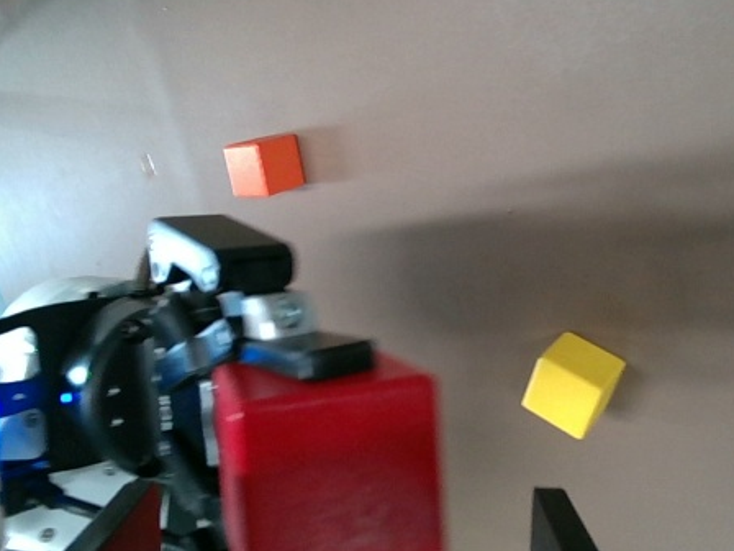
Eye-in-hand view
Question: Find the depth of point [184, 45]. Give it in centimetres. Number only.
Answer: 67.3

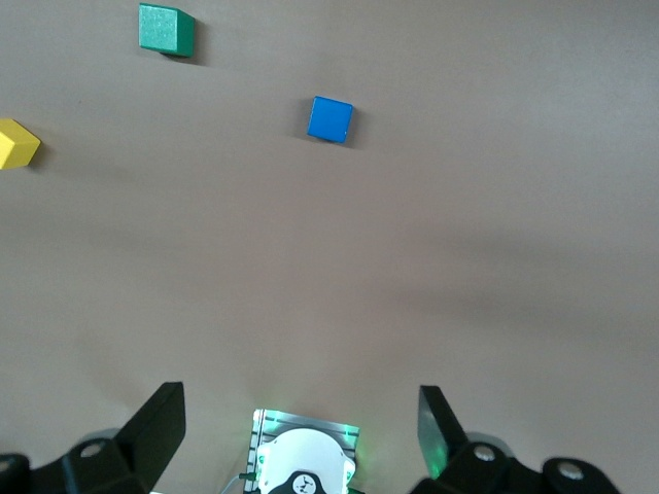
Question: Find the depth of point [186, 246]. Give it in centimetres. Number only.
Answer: 63.6

